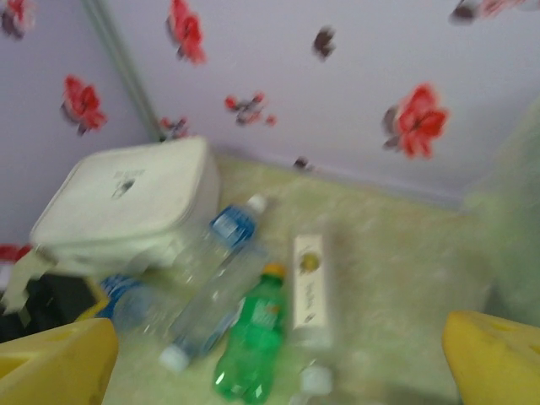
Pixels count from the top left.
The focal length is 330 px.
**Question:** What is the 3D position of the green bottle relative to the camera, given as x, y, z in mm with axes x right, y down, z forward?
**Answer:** -27, 168, 328

